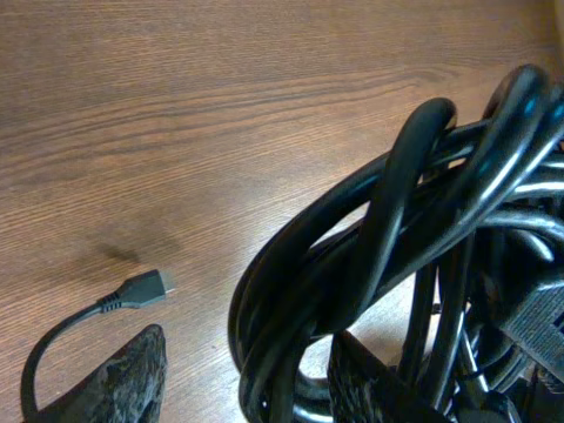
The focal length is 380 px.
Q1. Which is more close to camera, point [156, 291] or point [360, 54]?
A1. point [156, 291]

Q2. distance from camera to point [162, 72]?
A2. 28.5 centimeters

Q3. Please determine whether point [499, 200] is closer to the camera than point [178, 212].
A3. yes

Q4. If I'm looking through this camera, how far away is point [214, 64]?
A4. 31.1 centimeters

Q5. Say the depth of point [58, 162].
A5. 23.9 centimeters

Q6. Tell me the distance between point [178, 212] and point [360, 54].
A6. 26.7 centimeters

